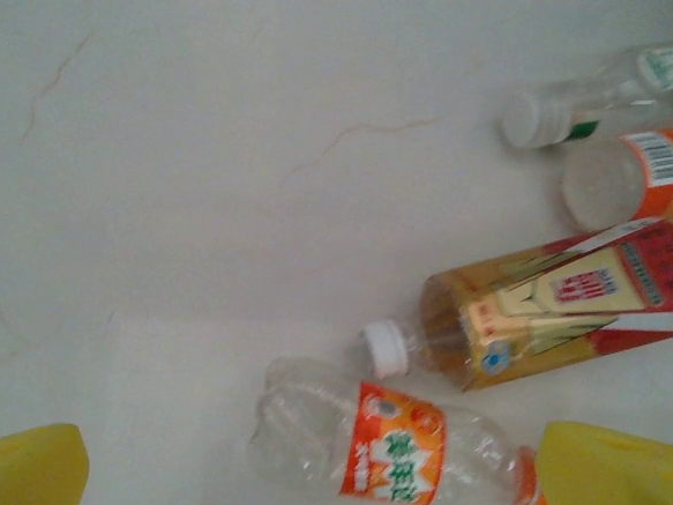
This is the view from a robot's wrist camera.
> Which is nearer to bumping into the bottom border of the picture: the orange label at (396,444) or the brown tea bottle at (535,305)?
The orange label
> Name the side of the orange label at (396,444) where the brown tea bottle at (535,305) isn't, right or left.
Left
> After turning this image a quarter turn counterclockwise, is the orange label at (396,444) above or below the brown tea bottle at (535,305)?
Below
